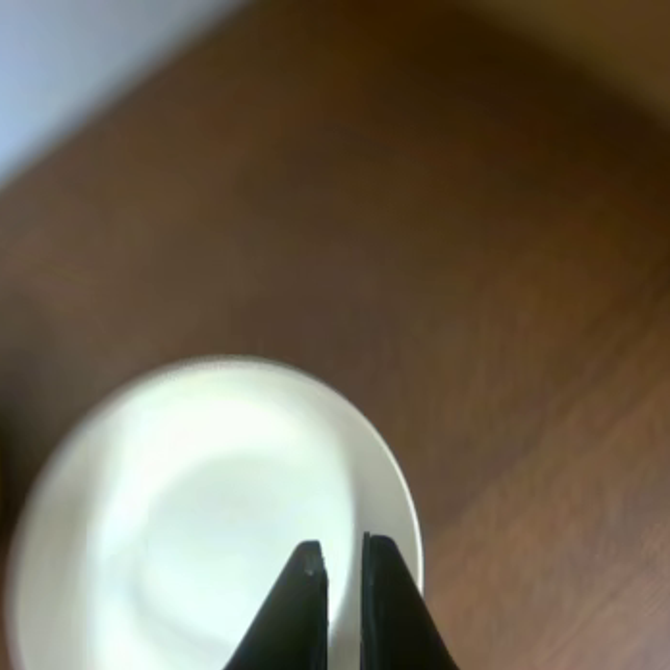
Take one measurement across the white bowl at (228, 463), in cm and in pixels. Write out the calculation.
Physical size ≈ 20.0 cm
Edges: (20, 525), (416, 525)
Apparent size = 416 - 20 = 396 px
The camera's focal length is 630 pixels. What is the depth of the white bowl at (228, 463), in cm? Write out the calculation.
Depth = focal length · physical size / apparent size = 630 · 20.0 / 396 = 31.8 cm
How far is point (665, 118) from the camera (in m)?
0.376
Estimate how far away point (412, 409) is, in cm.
34.1
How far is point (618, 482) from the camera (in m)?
0.308
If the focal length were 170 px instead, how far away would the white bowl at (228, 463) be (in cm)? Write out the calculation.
Depth = focal length · physical size / apparent size = 170 · 20.0 / 396 = 8.6 cm
